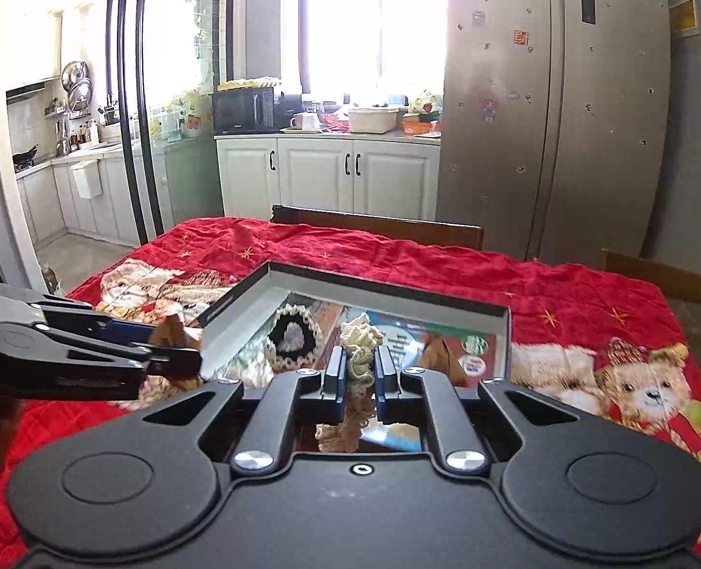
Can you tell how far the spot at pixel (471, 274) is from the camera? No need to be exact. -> 0.51 m from the camera.
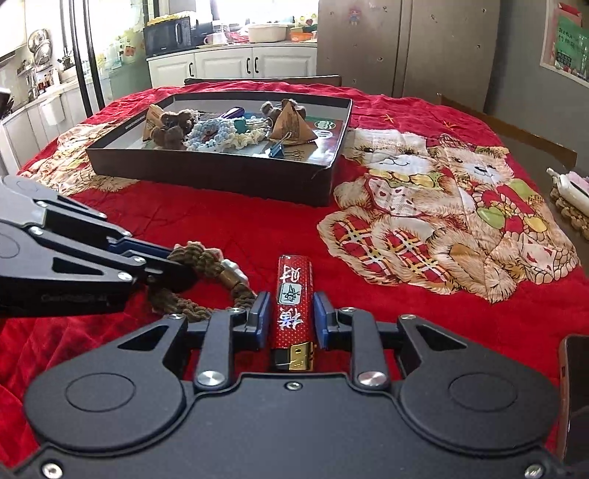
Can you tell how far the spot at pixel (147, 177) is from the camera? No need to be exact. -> 0.27 m from the camera.
